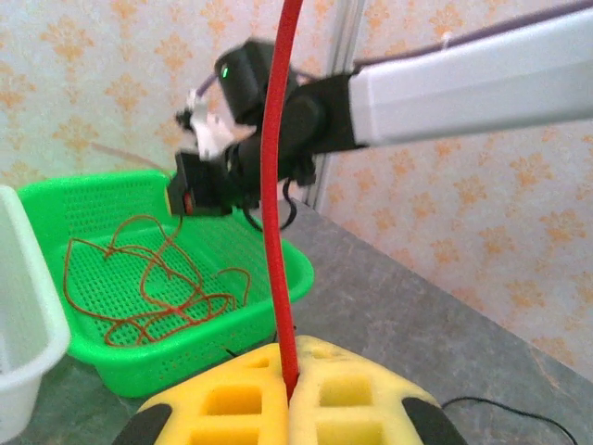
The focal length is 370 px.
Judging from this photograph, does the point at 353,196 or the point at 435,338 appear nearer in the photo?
the point at 435,338

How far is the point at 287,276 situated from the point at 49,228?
34.5 centimetres

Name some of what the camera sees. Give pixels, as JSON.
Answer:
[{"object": "red cable", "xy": [271, 185]}]

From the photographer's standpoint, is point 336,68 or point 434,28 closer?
point 434,28

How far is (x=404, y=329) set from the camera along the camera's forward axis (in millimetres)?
507

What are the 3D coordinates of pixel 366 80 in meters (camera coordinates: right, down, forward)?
(0.051, -0.099, 0.251)

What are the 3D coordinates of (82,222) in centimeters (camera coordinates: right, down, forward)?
(-31.5, -0.2, 54.6)

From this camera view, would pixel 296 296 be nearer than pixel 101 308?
Yes

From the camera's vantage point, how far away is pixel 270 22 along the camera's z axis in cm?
63.5

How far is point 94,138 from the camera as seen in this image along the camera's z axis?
1.763 feet

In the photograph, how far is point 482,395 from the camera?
1.393 feet

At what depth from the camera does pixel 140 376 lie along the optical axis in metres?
0.317

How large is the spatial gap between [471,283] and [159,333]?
1.710 feet

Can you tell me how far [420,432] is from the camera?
5.4 centimetres

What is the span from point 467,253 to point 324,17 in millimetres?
516

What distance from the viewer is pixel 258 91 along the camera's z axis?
12.90 inches

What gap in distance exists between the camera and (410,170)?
2.281ft

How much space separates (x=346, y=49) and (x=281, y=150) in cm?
53.4
